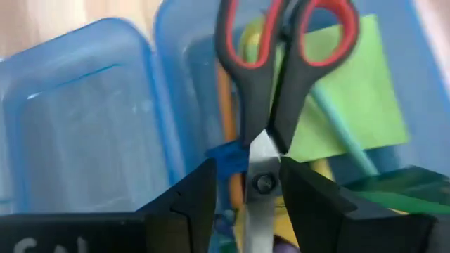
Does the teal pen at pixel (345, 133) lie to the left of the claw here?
no
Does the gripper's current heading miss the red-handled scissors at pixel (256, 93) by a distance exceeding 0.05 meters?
no
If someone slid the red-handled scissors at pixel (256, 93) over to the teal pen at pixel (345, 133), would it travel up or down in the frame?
down
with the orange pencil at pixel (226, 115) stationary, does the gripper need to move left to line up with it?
yes
